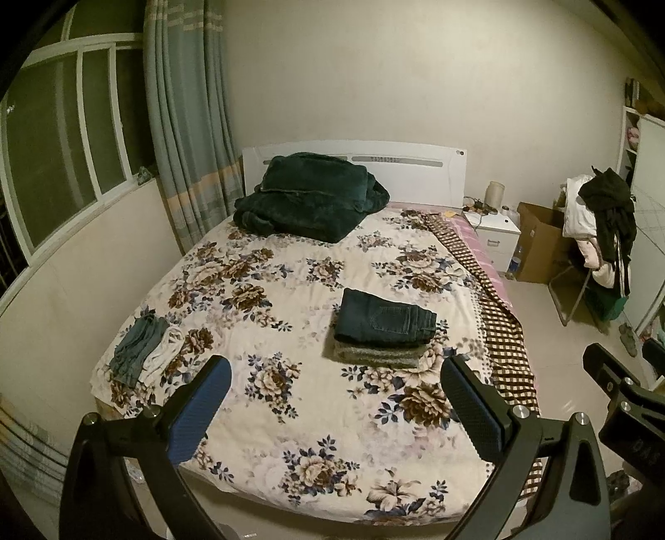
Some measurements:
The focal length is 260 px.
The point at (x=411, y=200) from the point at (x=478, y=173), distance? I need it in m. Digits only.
0.62

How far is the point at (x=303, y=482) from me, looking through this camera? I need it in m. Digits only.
0.52

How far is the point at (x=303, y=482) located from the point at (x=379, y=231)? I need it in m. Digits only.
1.29

